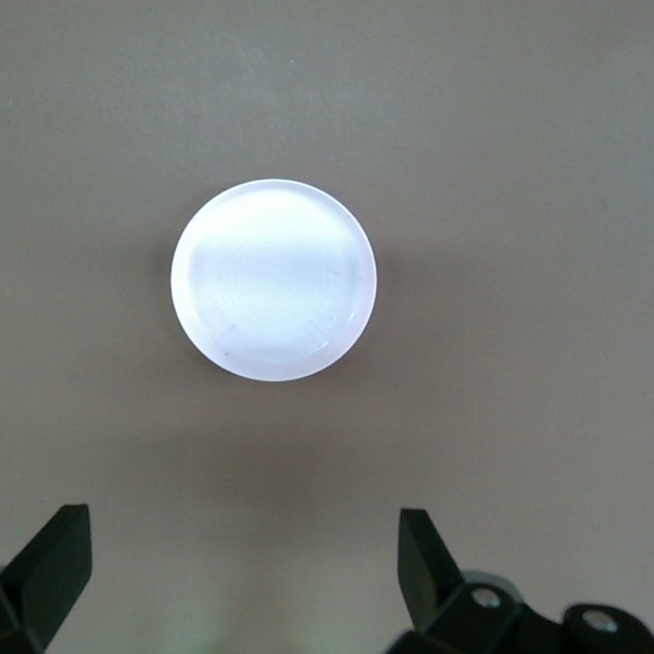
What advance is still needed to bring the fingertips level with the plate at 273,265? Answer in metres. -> 0.329 m
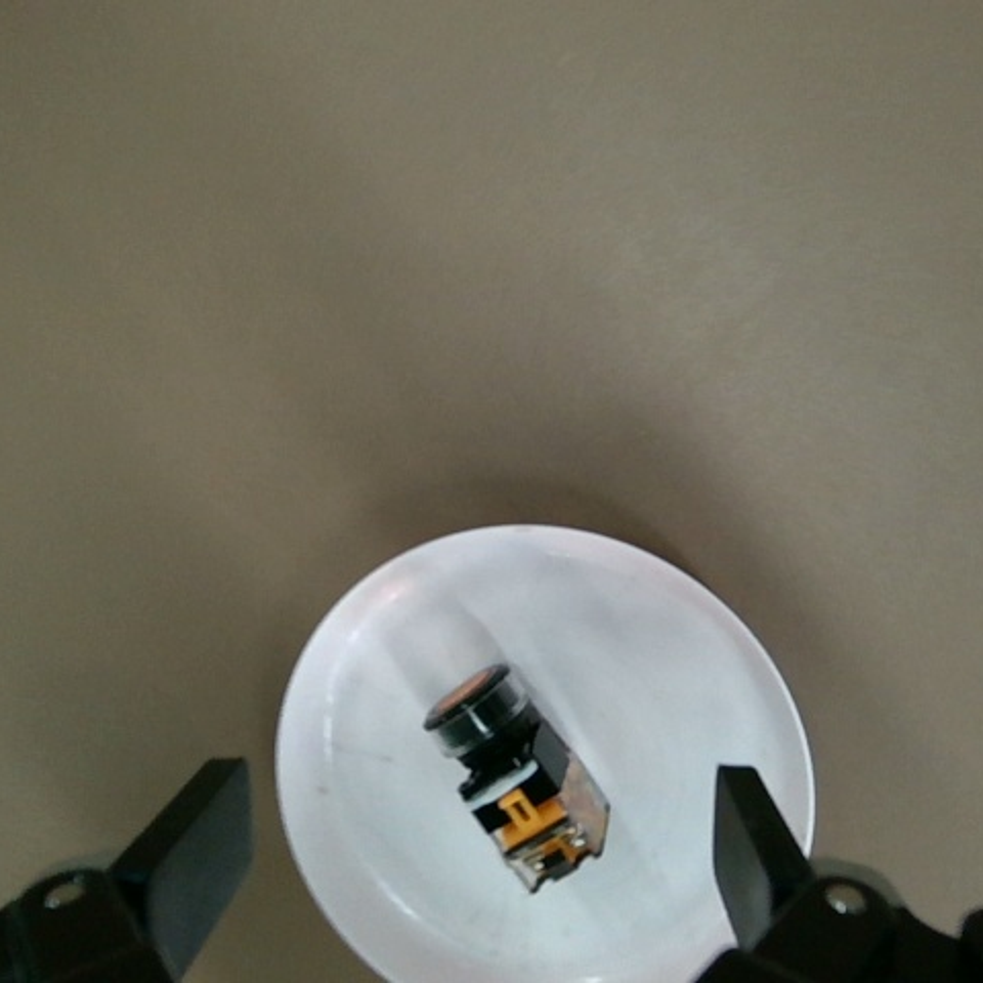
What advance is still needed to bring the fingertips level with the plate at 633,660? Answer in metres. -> 0.104 m
